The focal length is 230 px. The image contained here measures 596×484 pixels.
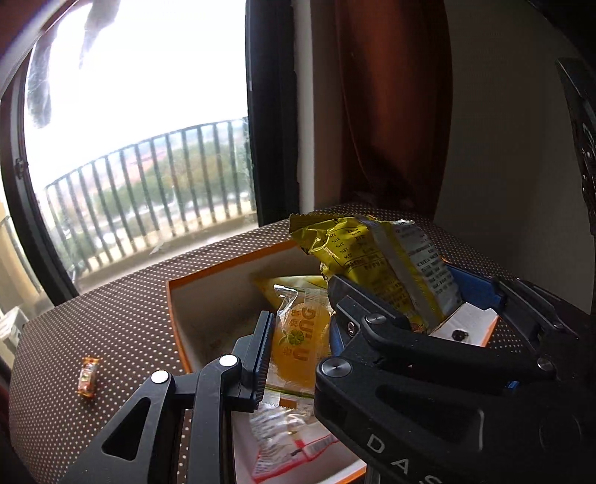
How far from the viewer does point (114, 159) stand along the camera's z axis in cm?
37.2

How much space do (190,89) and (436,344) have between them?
2.038ft

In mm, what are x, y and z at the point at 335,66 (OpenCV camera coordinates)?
(77, -461, 421)

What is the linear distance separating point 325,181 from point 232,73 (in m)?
0.390

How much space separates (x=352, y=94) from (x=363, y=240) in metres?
0.508

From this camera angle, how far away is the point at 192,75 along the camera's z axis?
0.377m

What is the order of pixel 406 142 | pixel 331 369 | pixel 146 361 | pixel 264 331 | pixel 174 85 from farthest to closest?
1. pixel 406 142
2. pixel 174 85
3. pixel 146 361
4. pixel 264 331
5. pixel 331 369

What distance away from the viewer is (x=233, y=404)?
0.061 metres

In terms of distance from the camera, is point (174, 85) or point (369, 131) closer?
point (174, 85)

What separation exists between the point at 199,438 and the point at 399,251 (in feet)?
0.517

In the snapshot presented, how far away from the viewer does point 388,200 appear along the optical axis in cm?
59.5

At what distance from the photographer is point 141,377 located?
20.4cm

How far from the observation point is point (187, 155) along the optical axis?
48.9 centimetres

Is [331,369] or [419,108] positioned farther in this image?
[419,108]

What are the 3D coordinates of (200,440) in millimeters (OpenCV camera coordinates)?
(-25, 45, 39)

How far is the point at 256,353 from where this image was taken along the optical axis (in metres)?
0.079

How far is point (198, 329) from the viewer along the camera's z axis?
269 millimetres
